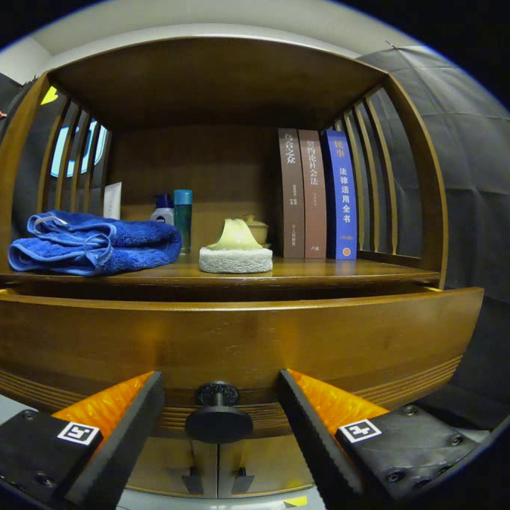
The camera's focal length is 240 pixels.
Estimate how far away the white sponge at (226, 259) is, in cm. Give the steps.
Real size ≈ 6.7 cm
Opposite edges: (199, 259), (271, 261)
Size in pixels = sqrt((271 - 199)^2 + (261 - 259)^2) = 72 px
Depth = focal length * real size / size in pixels = 240 * 6.7 / 72 = 22.3 cm
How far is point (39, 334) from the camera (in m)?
0.130
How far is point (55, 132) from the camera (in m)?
0.257
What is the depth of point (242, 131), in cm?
48.8
